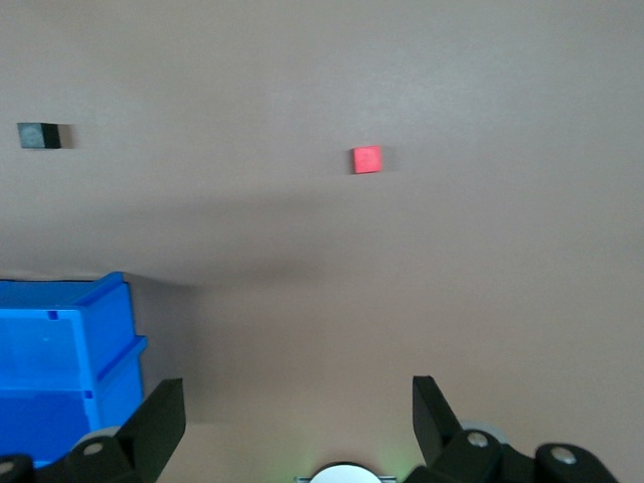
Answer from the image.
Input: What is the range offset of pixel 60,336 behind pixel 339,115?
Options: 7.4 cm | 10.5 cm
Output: 10.5 cm
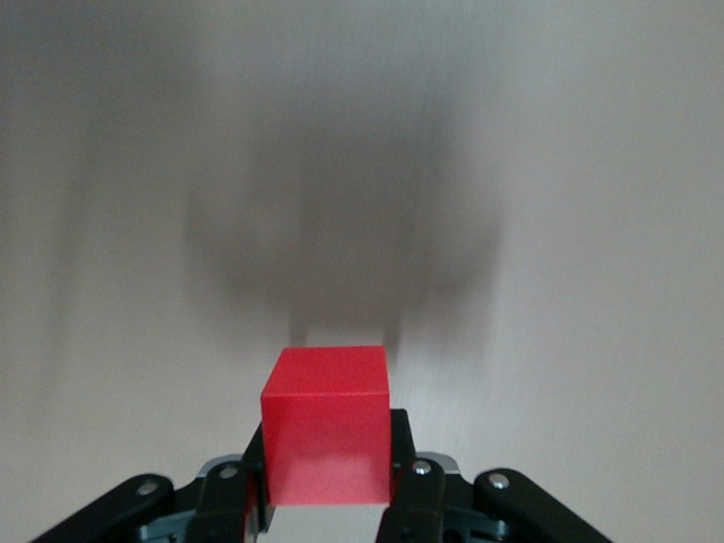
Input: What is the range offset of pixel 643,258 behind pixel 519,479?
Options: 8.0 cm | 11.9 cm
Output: 8.0 cm
